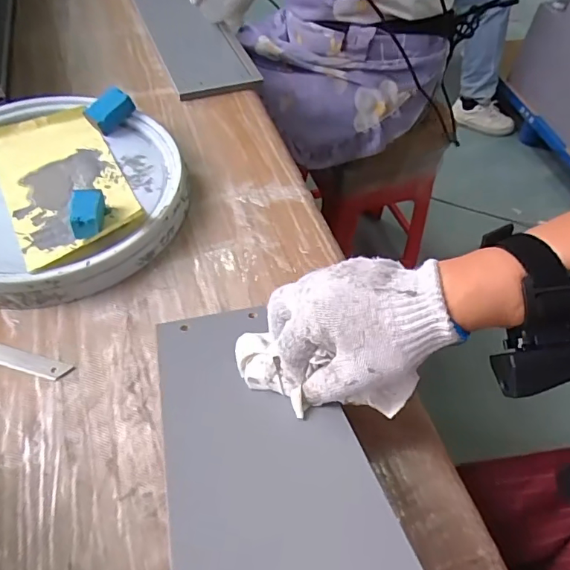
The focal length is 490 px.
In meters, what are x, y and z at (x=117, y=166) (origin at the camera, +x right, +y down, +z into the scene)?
(-0.198, -0.141, 0.579)

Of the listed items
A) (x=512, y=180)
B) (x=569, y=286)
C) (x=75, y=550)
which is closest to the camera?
(x=569, y=286)

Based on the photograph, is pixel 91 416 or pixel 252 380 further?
pixel 91 416

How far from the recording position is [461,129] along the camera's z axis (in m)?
2.092

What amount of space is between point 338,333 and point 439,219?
5.392 ft

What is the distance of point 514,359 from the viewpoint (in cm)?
30.8

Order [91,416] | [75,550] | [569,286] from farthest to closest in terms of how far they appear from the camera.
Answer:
[91,416] → [75,550] → [569,286]

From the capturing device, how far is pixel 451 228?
1844 mm

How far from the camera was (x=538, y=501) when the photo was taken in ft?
1.490

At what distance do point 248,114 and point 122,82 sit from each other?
225 millimetres

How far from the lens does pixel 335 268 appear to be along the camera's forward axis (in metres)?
0.348

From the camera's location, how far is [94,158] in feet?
1.915

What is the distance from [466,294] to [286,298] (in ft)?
0.412

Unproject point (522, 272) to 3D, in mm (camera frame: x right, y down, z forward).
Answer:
(143, -7, 292)

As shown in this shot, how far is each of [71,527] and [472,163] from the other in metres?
2.008

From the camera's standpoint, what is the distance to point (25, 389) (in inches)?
17.03

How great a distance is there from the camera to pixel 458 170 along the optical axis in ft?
6.428

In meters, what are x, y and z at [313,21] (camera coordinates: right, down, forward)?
(0.053, -0.488, 0.891)

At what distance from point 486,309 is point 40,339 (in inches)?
15.40

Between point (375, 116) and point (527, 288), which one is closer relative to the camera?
point (527, 288)

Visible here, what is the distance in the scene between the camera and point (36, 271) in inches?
18.36

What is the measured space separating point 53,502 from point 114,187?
330 millimetres

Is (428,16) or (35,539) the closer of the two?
(35,539)
